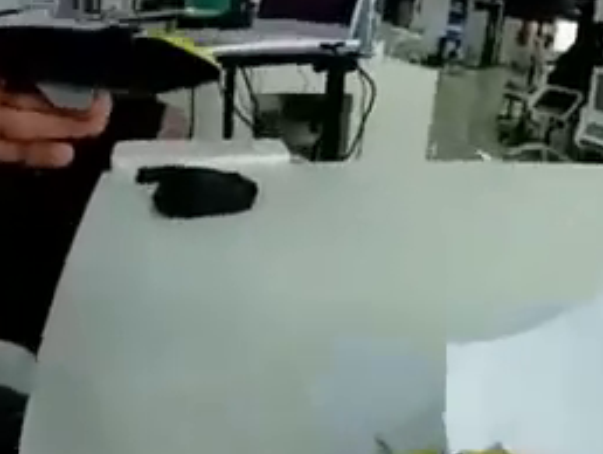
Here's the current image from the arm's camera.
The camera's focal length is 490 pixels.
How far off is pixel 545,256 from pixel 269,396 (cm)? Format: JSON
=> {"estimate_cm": 28.1}
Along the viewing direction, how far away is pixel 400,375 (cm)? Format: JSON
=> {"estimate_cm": 25.6}
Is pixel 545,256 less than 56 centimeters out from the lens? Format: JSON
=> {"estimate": true}
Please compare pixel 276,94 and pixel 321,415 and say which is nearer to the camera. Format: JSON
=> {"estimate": "pixel 321,415"}
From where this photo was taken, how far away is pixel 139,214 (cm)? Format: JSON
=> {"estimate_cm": 44.7}
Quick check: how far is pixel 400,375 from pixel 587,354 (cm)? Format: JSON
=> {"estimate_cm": 12.3}
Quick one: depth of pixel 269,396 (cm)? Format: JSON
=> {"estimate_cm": 24.2}
